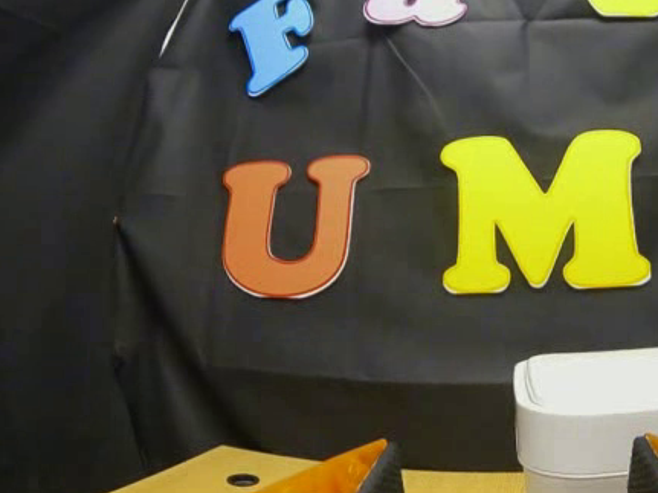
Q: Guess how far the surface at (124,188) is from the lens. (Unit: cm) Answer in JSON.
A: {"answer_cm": 95.9}
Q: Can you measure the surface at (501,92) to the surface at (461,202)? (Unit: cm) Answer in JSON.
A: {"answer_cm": 23.8}
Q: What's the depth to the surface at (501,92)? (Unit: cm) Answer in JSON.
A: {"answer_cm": 77.4}
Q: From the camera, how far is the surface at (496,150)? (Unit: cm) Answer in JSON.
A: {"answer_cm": 76.1}
